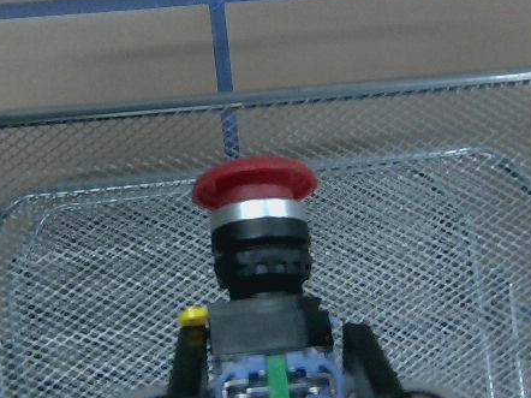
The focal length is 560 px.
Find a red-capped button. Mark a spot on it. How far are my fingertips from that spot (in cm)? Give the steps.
Where the fingertips would meet: pixel (274, 359), depth ≈ 16.0 cm
Red-capped button: pixel (267, 176), depth ≈ 16.3 cm
Forward = object depth - fingertip depth = 16.3 - 16.0 = 0.3 cm
Right of the fingertips ≈ -0.2 cm
Down from the fingertips ≈ -5.2 cm
Straight-line distance = √(forward² + right² + down²) = √(0.3² + (-0.2)² + (-5.2)²) = 5.2 cm
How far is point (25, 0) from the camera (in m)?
0.35
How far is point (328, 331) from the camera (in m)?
0.15
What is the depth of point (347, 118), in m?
0.37
